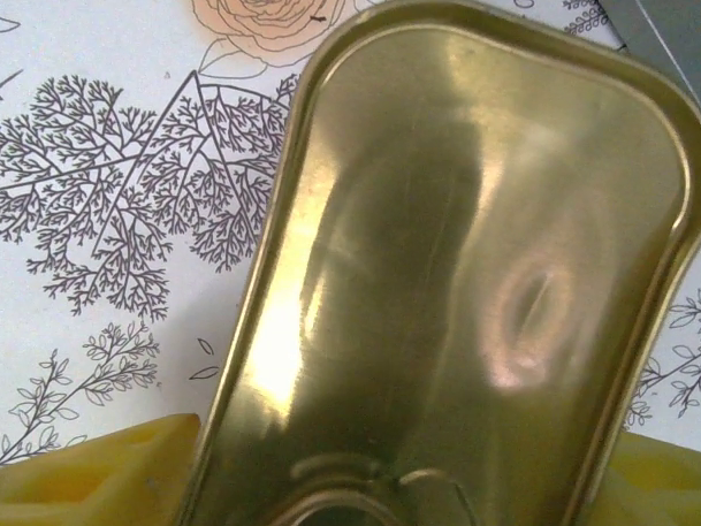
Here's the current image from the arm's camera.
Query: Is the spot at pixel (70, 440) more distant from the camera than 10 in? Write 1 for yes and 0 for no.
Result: 0
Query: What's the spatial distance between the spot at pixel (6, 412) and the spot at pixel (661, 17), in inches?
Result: The direct distance between the spot at pixel (6, 412) and the spot at pixel (661, 17) works out to 6.8 in.
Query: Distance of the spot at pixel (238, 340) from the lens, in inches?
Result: In this image, the depth of the spot at pixel (238, 340) is roughly 4.2 in.
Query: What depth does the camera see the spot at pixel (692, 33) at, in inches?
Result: From the viewpoint of this photo, the spot at pixel (692, 33) is 3.4 in away.
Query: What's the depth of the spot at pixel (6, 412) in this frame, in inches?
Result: The spot at pixel (6, 412) has a depth from the camera of 4.3 in.
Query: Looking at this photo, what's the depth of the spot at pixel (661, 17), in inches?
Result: Relative to the camera, the spot at pixel (661, 17) sits at a depth of 3.6 in.
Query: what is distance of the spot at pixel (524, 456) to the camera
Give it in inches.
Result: In this image, the depth of the spot at pixel (524, 456) is roughly 3.5 in.
